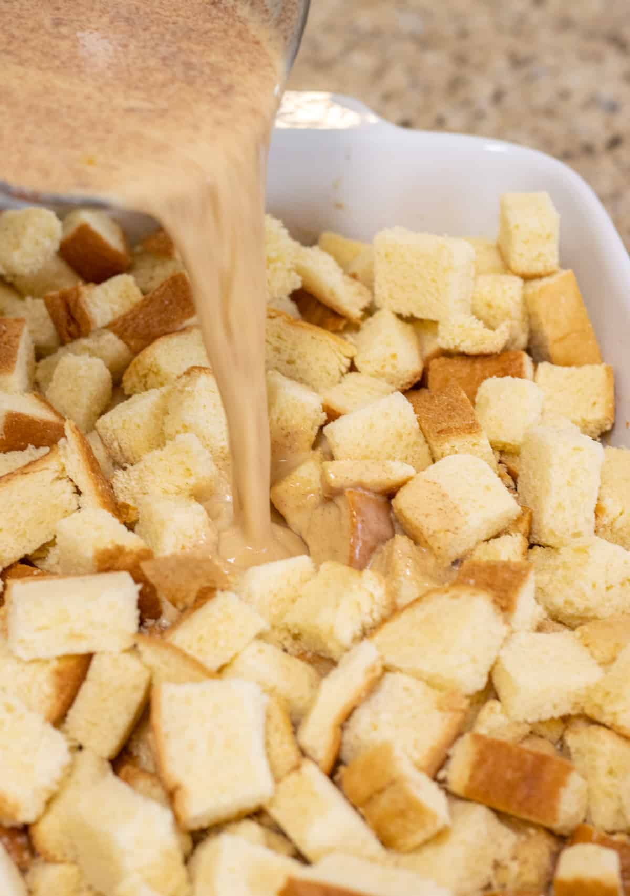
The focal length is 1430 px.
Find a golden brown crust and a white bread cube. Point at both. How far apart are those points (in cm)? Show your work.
Golden brown crust: at (156, 313), depth ≈ 40.3 cm
White bread cube: at (212, 750), depth ≈ 30.4 cm
Difference in the image plane ≈ 10.5 cm
Depth difference = 40.3 − 30.4 = 9.9 cm
Straight-line distance = √(difference in the image plane² + depth difference²) = √(10.5² + 9.9²) = 14.4 cm
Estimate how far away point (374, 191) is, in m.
0.44
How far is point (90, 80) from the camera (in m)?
0.32
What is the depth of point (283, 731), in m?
0.31
